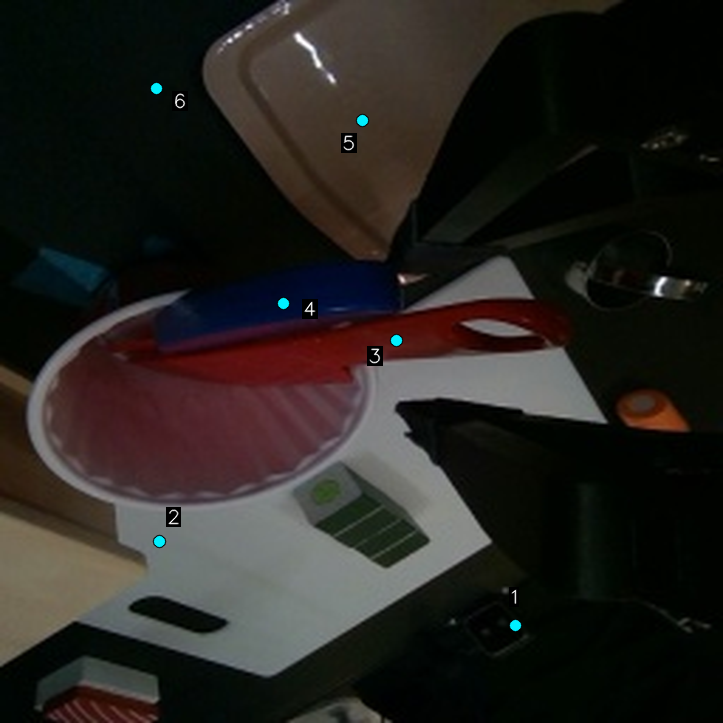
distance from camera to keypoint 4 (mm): 122
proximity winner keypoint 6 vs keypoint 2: keypoint 6
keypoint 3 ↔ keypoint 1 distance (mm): 493
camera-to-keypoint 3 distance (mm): 138
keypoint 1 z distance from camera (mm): 501
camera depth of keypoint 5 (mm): 245
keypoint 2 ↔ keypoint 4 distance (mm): 290
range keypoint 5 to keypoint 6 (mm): 82
